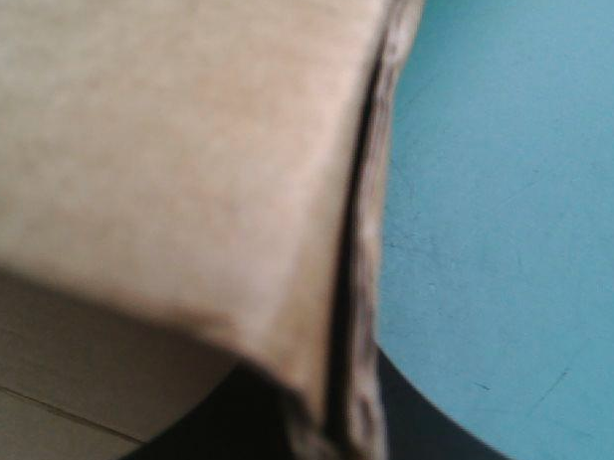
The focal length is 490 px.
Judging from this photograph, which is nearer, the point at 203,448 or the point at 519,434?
the point at 203,448

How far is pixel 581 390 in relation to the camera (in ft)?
0.722

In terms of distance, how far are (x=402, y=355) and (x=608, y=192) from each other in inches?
5.68

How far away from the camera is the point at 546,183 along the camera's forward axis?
0.260 m

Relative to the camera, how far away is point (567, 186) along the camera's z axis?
0.854 feet

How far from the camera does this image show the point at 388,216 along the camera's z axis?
0.811 feet

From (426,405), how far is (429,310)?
15.9 centimetres

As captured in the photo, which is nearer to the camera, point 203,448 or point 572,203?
point 203,448

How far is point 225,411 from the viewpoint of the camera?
0.074m

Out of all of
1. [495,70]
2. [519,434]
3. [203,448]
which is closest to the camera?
[203,448]

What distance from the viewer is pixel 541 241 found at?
0.247m

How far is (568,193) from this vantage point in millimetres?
259

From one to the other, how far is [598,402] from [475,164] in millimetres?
124

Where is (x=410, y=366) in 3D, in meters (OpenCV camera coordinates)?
(0.045, 0.060, 0.220)

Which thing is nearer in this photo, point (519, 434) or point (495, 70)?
point (519, 434)

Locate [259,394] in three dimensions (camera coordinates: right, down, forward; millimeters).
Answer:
(-8, 26, 80)

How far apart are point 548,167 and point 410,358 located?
0.429ft

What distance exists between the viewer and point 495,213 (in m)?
0.252

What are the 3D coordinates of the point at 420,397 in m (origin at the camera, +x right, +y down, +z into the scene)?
(0.018, 0.026, 0.079)

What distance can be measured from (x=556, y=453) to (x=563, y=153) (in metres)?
0.151

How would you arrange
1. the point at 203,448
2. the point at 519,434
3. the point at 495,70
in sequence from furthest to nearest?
1. the point at 495,70
2. the point at 519,434
3. the point at 203,448

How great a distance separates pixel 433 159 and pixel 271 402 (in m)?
0.208

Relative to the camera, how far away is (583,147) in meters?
0.271
